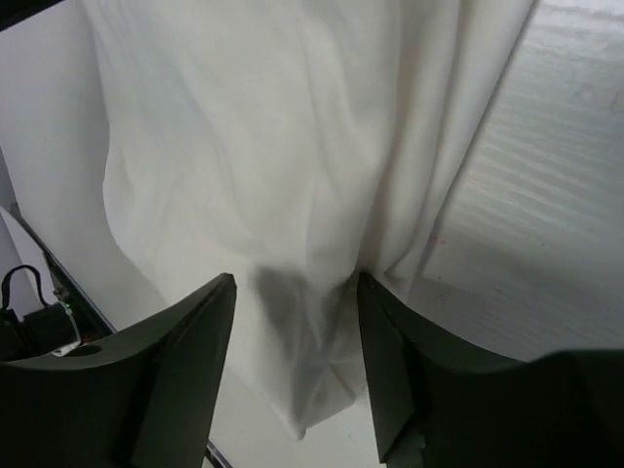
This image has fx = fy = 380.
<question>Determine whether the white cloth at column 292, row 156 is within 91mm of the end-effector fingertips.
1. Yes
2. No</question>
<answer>1</answer>
